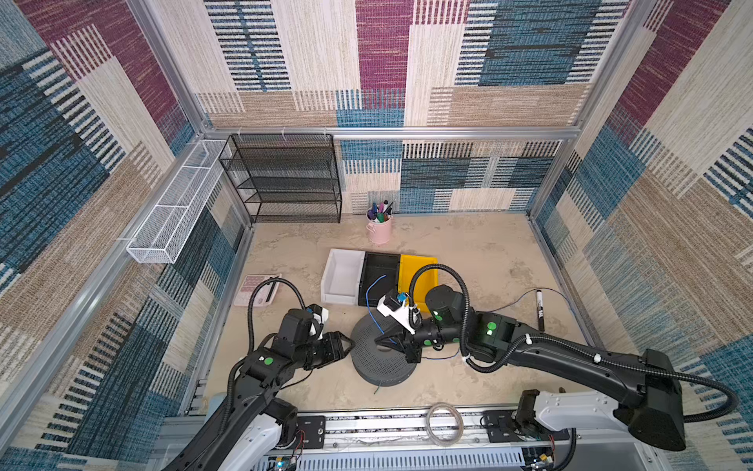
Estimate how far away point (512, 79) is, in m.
0.877
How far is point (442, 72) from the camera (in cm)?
85.3
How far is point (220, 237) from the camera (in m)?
1.061
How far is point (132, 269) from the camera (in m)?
0.683
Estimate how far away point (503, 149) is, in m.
1.066
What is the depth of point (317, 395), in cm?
79.7
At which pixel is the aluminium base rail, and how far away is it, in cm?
(458, 440), 72.4 cm
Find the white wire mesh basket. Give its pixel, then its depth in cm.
(161, 238), 71.2 cm
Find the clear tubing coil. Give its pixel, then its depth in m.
(440, 442), 0.710 m
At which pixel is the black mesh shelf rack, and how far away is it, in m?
(281, 178), 1.128 m
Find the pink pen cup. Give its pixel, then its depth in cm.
(381, 233), 110.4 cm
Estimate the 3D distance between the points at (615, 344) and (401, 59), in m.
1.006
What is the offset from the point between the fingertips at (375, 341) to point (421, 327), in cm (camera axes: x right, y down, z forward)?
9.3, -4.9, -6.2
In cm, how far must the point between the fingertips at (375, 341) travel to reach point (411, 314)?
12.9
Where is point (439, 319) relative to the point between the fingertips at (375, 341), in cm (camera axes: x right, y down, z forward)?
11.9, -7.7, -11.2
